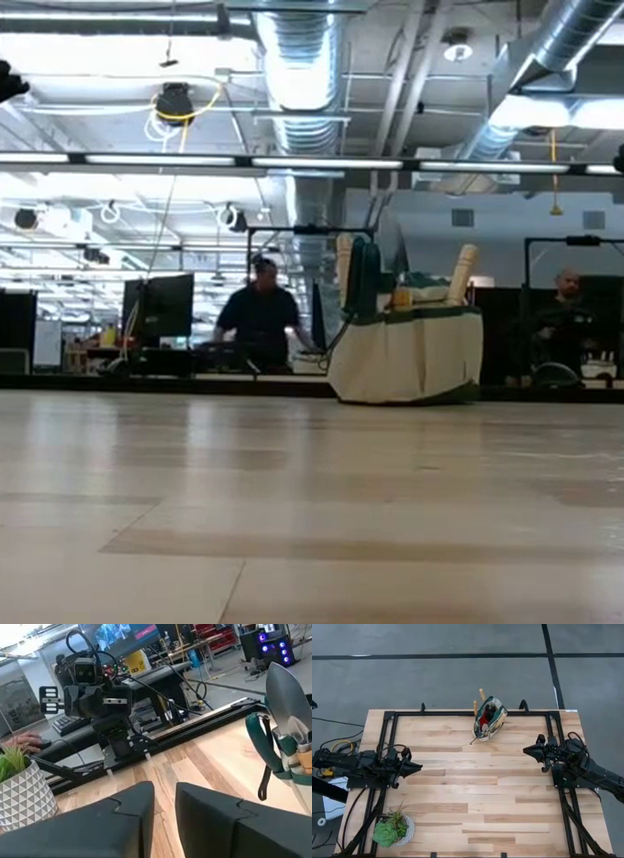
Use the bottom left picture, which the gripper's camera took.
> Now determine: the plant located at (13, 793) or the trowel located at (291, 701), which is farther from the camera?
plant
> Now determine: pixel (70, 778) or pixel (63, 674), which is farther from the camera?
pixel (70, 778)
> Now determine: pixel (217, 839) or pixel (33, 696), which is farther from the camera?
pixel (33, 696)
> Now determine: pixel (37, 799) or pixel (129, 669), which is farther from the camera?
pixel (129, 669)
> Estimate, in the real 3D scene, the distance from the plant located at (13, 793) to pixel (63, 674). In inches, please.
10.7
